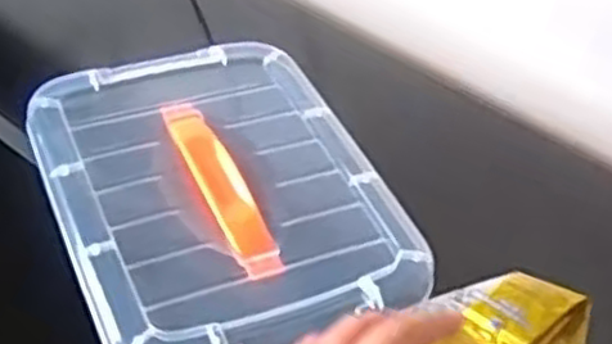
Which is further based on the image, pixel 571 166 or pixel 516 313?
pixel 571 166

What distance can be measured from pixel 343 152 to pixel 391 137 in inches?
8.87

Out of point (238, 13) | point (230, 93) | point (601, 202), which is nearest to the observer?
point (230, 93)

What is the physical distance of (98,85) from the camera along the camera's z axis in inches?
25.33

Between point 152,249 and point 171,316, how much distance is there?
49mm

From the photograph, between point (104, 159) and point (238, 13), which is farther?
point (238, 13)

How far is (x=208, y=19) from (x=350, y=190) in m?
0.34

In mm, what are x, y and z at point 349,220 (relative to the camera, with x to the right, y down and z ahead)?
(27, 31, 570)

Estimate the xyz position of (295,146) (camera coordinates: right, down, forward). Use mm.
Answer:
(-8, -17, 619)

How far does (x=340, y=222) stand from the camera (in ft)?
1.86

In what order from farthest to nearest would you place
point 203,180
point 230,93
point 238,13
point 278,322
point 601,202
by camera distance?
point 238,13, point 601,202, point 230,93, point 203,180, point 278,322

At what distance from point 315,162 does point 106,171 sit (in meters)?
0.14

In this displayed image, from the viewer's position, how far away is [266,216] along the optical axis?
1.866ft

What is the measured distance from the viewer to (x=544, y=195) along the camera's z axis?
0.80 metres

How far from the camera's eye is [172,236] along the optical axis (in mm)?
545

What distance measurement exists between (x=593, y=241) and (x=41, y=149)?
469 mm

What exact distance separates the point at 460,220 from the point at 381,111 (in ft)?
0.41

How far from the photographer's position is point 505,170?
0.81 metres

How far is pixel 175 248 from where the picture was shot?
1.761 feet

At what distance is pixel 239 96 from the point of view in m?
0.65

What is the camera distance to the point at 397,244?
0.55 m

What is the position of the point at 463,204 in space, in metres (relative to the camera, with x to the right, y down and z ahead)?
(0.144, 0.030, 0.817)
